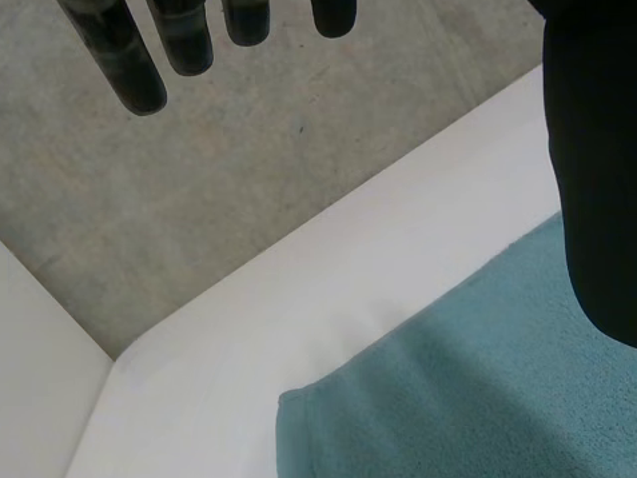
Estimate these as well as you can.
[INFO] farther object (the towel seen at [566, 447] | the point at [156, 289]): The point at [156, 289].
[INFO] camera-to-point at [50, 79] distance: 59.1 cm.
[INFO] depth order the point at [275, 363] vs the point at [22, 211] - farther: The point at [22, 211].
